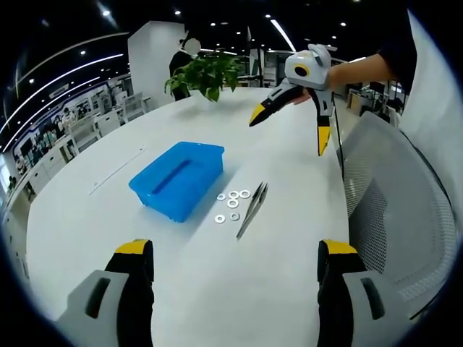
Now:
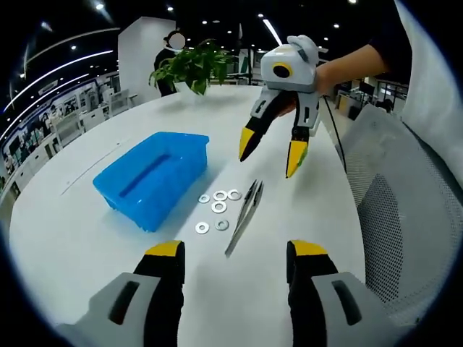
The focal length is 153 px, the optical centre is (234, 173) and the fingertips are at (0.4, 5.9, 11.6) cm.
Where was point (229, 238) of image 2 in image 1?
[239, 226]
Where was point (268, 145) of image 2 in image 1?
[275, 151]
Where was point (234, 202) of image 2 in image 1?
[244, 199]
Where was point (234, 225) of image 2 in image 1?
[243, 217]
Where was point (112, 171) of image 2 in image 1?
[145, 174]
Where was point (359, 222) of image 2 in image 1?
[347, 219]
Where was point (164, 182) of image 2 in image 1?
[190, 184]
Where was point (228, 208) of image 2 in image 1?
[240, 204]
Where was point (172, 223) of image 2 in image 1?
[196, 215]
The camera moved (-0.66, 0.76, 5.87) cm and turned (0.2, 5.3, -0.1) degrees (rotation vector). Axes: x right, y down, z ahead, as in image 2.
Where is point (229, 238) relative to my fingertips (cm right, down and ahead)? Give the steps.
In image 1: (239, 226)
Lens distortion: too large to triangulate
Depth by eye ~ 15.8 cm
Right of the camera ~ -0.6 cm
Down from the camera ~ 7.1 cm
From the fingertips = (right, down, depth) - fingertips = (-0.6, 7.1, 15.8) - (0.4, 5.9, 11.6) = (-1.0, 1.2, 4.2) cm
Between the fingers? no
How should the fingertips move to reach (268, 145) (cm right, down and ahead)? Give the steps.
In image 1: (275, 151)
Lens distortion: small
Without the rotation = (275, 151) rotated by (-0.2, -5.3, 0.1) degrees = (260, 152)
Disparity in x = 260 - 268 = -8 px, too small to triangulate
Depth by eye ~ 33.3 cm
Right of the camera ~ 7.6 cm
Down from the camera ~ -6.4 cm
From the fingertips = (right, down, depth) - fingertips = (7.6, -6.4, 33.3) - (0.4, 5.9, 11.6) = (7.2, -12.3, 21.7) cm
Between the fingers? no
